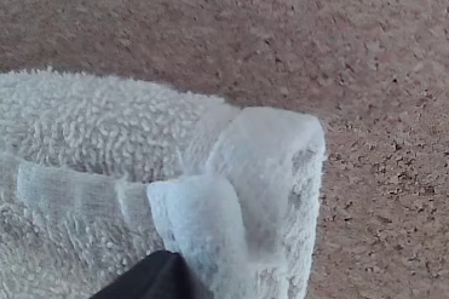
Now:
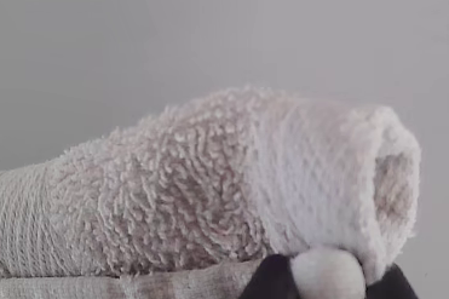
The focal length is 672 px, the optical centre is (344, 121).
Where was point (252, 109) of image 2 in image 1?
moved
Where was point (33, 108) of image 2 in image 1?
out of view
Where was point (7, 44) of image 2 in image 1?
out of view
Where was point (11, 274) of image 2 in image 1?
out of view
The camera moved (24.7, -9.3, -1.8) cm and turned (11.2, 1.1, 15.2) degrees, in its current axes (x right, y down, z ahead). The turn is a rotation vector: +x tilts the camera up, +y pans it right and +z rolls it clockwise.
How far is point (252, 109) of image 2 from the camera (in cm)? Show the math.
Match in image 1: it moved, so can't triangulate
Depth by eye ≈ 11.0 cm
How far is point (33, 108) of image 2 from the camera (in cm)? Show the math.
Match in image 1: out of view, so can't triangulate
Depth by eye ≈ 16.6 cm
